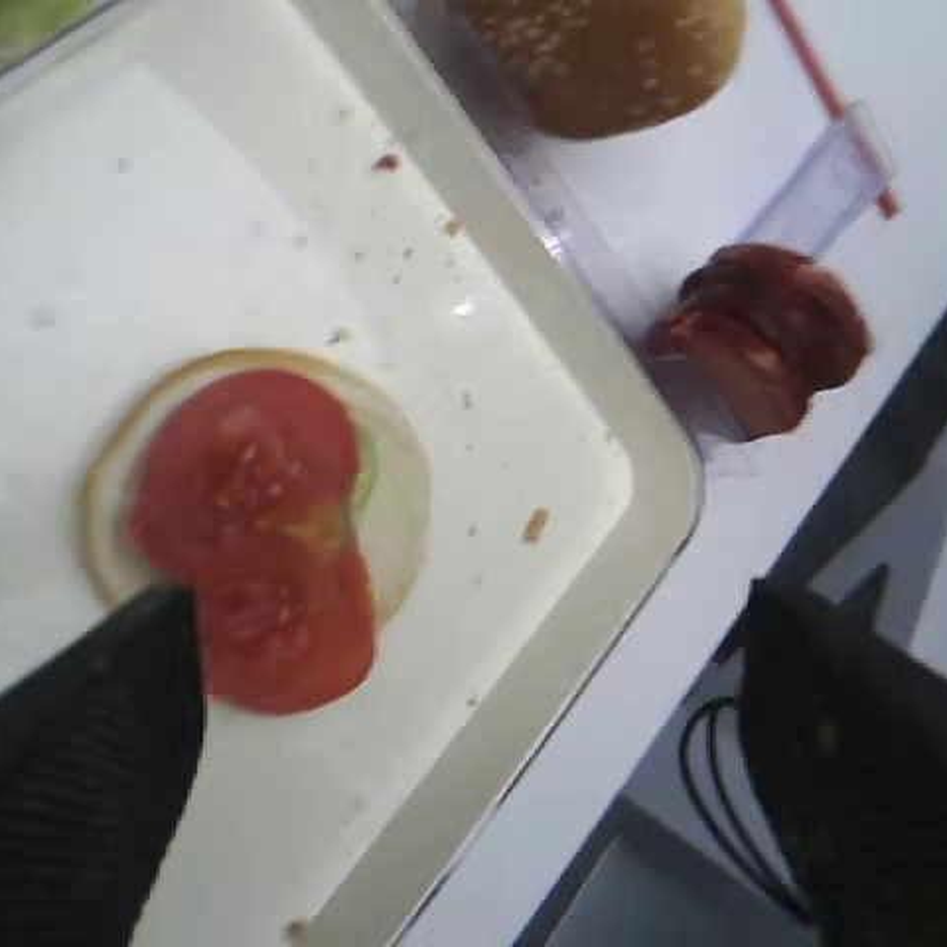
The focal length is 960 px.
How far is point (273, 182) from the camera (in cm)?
27.1
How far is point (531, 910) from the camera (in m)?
0.33
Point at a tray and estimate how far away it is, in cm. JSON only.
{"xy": [160, 196], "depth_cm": 25.4}
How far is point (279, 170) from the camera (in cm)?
27.2
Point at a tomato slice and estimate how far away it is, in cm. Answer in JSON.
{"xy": [257, 452], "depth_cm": 23.9}
